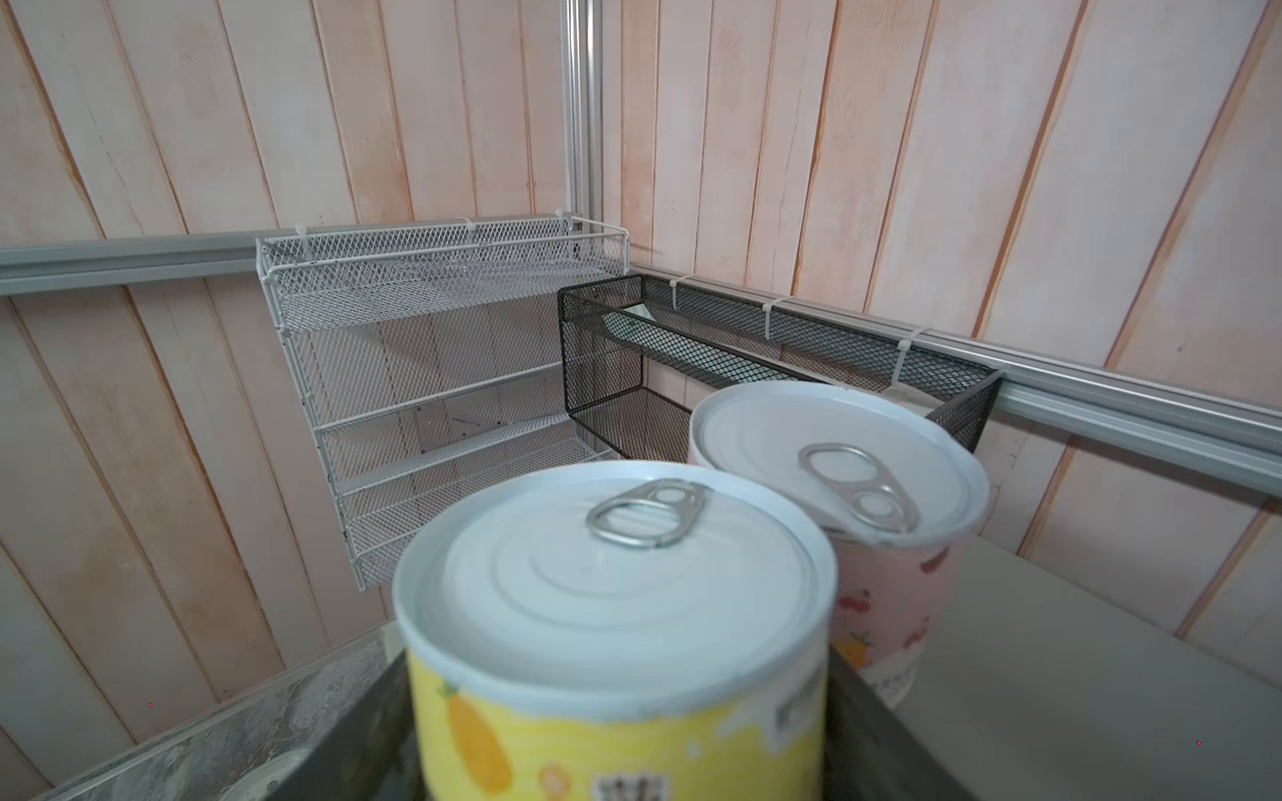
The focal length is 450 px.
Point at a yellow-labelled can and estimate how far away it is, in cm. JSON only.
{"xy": [618, 625], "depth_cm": 6.7}
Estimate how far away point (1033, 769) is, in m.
0.112
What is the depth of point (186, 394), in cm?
42.1
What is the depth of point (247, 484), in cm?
47.4
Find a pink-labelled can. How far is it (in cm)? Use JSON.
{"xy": [840, 458], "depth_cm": 11.7}
